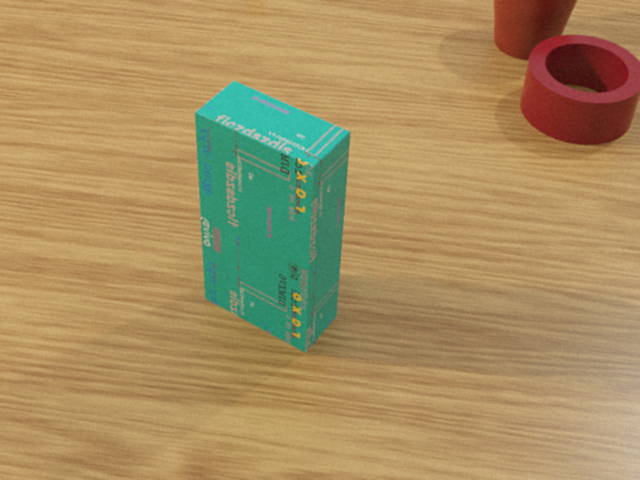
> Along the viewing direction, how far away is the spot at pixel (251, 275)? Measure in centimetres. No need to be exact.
Approx. 76 cm
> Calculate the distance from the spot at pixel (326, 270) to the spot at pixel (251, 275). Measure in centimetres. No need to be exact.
Approx. 6 cm
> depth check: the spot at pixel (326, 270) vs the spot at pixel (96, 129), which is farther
The spot at pixel (96, 129)
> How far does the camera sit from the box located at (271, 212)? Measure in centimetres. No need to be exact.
Approx. 70 cm
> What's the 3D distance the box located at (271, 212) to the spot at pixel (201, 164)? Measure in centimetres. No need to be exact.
Approx. 6 cm
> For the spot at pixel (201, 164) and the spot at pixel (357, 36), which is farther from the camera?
The spot at pixel (357, 36)
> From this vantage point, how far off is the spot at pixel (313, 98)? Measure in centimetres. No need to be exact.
Approx. 99 cm
